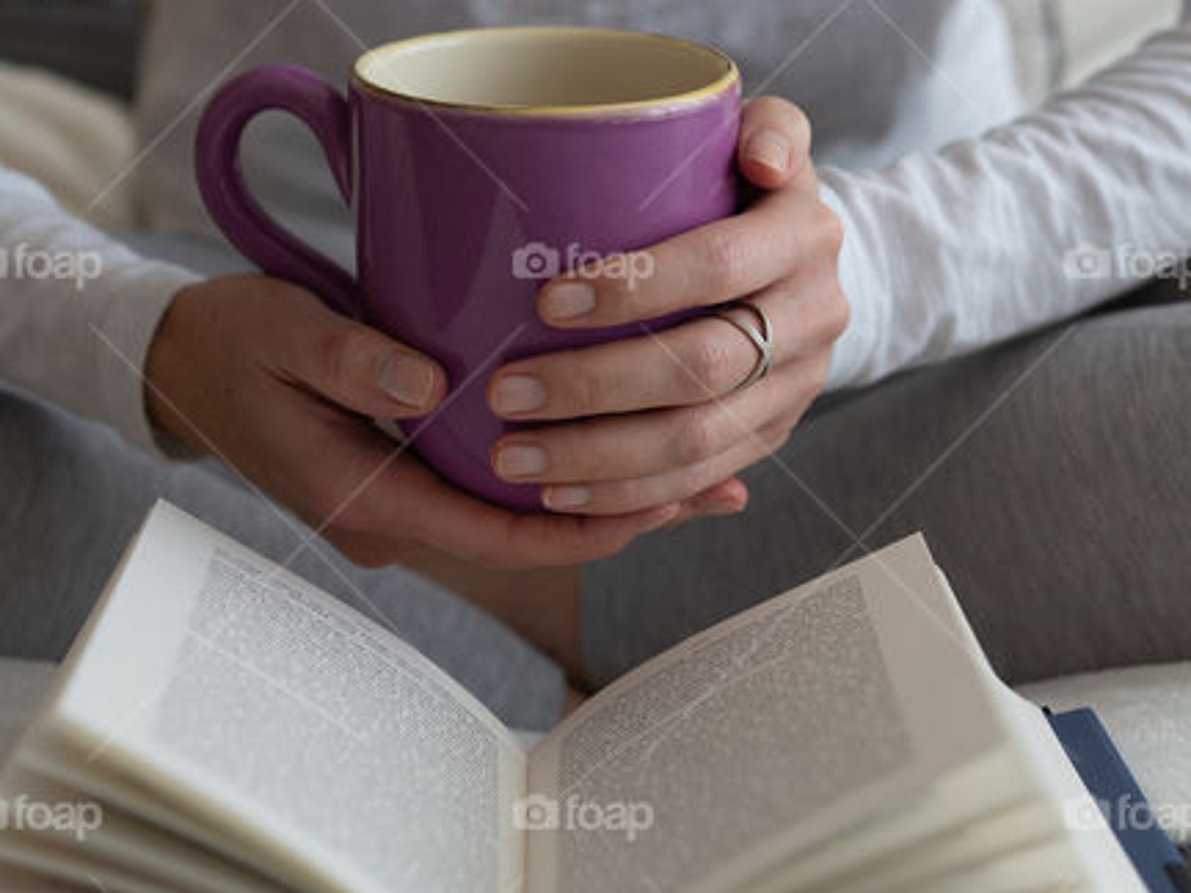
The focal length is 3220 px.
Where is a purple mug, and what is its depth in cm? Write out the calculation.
Pixel: (486, 194)
Opposite edges: (255, 260), (740, 117)
Span in the image = √((740 - 255)² + (260 - 117)²) = 506 px
Actual span ≈ 11.5 cm
Depth = focal length × actual span / span in the image = 3220 × 11.5 / 506 = 73.2 cm
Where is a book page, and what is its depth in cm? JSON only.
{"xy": [315, 740], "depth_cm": 64.6}
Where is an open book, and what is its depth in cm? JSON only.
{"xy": [525, 877], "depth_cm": 65.9}
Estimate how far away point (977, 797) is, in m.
0.608
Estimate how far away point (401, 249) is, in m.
0.737
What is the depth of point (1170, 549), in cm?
82.3
